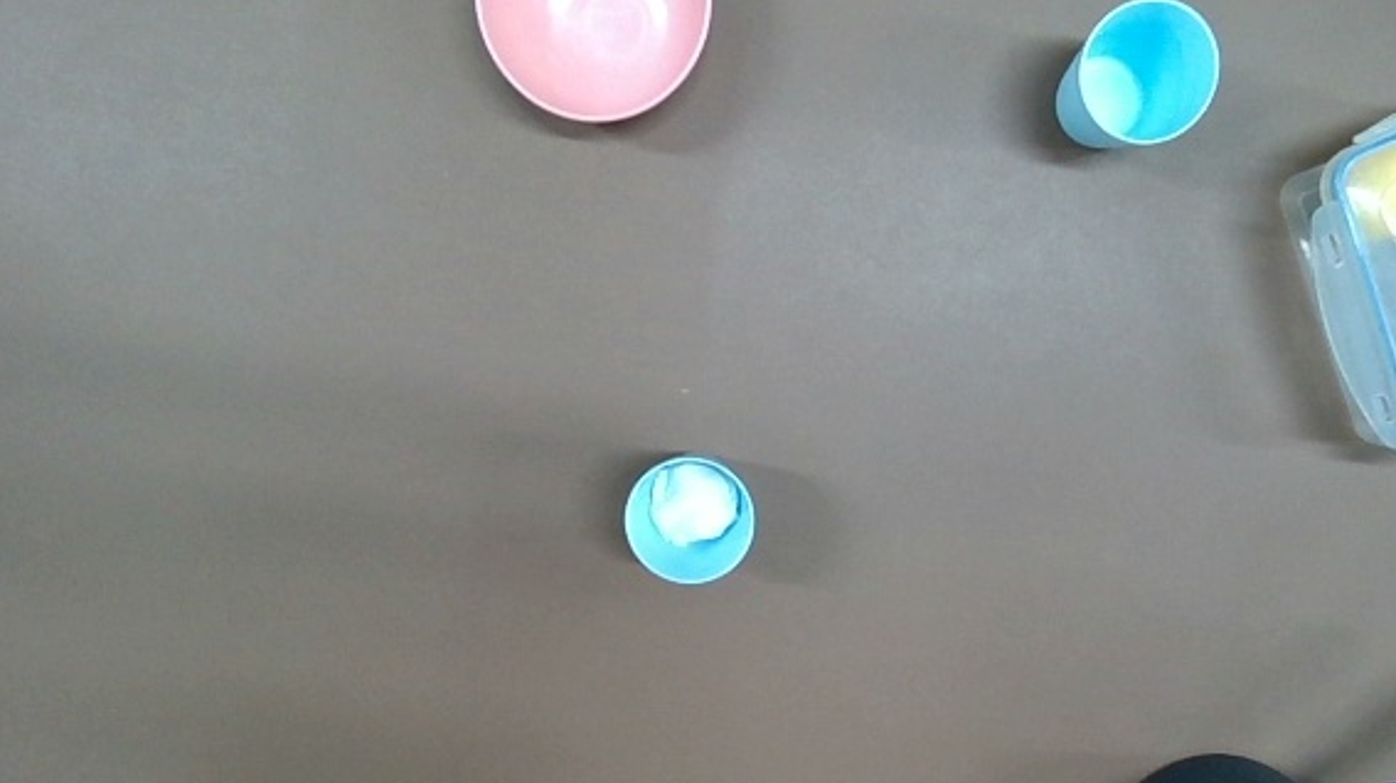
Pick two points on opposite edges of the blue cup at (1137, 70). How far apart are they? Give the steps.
True size ~ 8.0 cm
Edges: (1137, 1), (1137, 144)
Size in the image = 144 - 1 = 143 px
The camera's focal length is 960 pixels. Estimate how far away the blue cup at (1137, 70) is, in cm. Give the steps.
Depth = focal length * true size / size in the image = 960 * 8.0 / 143 = 53.7 cm
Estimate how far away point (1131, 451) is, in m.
0.643
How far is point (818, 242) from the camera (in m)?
0.618
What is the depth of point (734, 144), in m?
0.607
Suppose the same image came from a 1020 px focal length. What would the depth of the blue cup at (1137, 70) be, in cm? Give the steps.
Depth = focal length * true size / size in the image = 1020 * 8.0 / 143 = 57.1 cm
